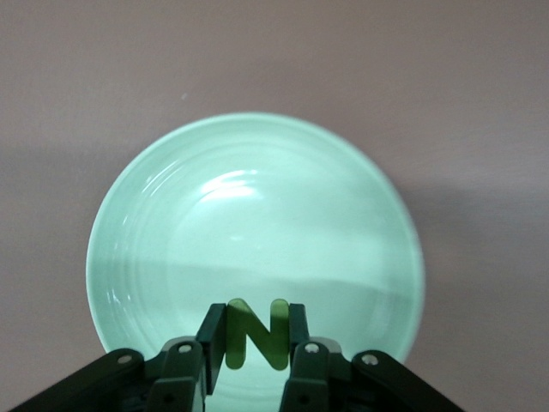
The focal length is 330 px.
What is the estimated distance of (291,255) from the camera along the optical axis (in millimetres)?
215

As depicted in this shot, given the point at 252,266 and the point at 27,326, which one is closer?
the point at 252,266

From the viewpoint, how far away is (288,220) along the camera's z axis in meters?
0.212

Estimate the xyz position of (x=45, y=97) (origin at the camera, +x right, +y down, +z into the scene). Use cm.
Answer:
(-15.6, -7.5, 22.1)

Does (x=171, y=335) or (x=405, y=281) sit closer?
(x=405, y=281)

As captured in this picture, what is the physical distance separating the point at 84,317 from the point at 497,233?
0.933 ft

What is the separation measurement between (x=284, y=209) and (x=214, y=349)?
10.2 centimetres

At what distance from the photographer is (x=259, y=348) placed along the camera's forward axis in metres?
0.151

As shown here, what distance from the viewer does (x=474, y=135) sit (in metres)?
0.205

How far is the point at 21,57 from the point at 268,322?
9.45 inches

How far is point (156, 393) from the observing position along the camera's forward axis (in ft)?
0.286

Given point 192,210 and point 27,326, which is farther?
point 27,326

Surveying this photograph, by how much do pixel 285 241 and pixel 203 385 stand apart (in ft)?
0.365

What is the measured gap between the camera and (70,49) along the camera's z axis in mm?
217

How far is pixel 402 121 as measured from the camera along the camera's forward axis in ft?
0.680

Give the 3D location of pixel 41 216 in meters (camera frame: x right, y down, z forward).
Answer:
(-0.164, 0.005, 0.229)

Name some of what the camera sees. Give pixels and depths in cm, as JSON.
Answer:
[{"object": "green plate", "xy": [155, 207], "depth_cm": 21.4}]

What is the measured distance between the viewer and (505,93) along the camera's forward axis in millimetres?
202
